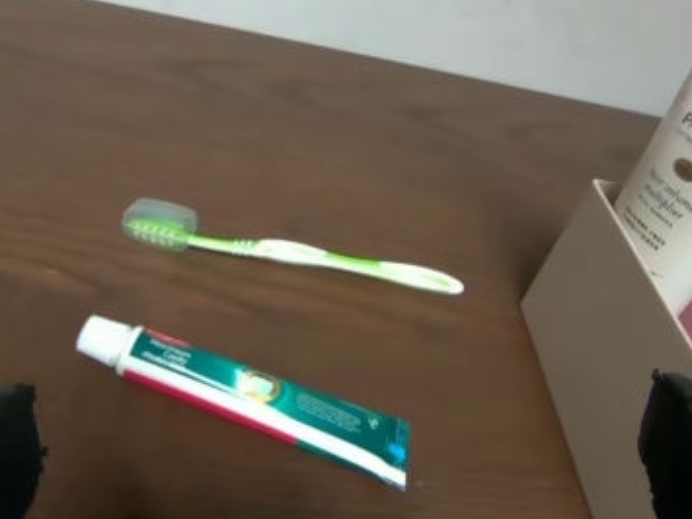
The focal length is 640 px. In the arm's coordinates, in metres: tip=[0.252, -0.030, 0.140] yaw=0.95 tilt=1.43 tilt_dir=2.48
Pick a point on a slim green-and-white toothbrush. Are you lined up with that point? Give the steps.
Slim green-and-white toothbrush: pixel (160, 223)
Where the gripper would land if lowered straight down: below the picture
Error right in the picture: about -0.054 m
Error up in the picture: about 0.205 m
Picture right, in the arm's axes = (cos(yaw), sin(yaw)) = (cos(0.95), sin(0.95)) = (0.582, 0.813)
Picture up, in the arm's axes = (-sin(yaw), cos(yaw)) = (-0.813, 0.582)
Move = error right * picture right + error up * picture up = -0.054 * (0.582, 0.813) + 0.205 * (-0.813, 0.582) = (-0.198, 0.075) m
New position = tip + move = (0.252, -0.030) + (-0.198, 0.075) = (0.054, 0.045) m
Length of the move = sqrt((-0.198)^2 + 0.075^2) = 0.212 m
Lined up (within 0.02 m)? 0.212 >= 0.02, so no
